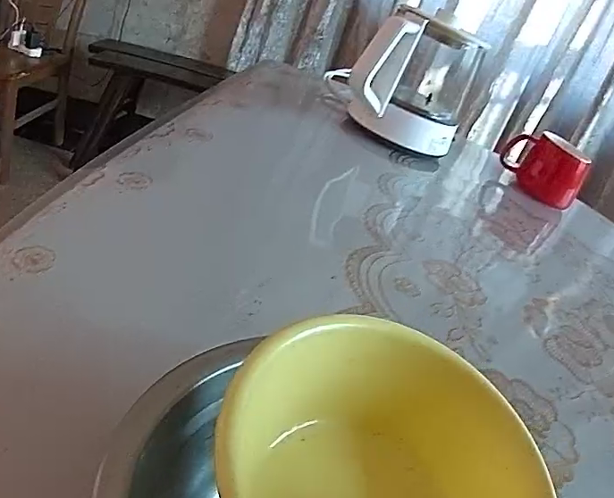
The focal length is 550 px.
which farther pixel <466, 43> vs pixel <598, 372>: pixel <466, 43>
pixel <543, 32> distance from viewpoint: 64 inches
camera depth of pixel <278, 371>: 6 inches
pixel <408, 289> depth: 15 inches
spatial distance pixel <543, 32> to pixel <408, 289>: 64 inches
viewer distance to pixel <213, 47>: 78 inches
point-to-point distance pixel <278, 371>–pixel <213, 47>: 80 inches
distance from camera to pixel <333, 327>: 7 inches
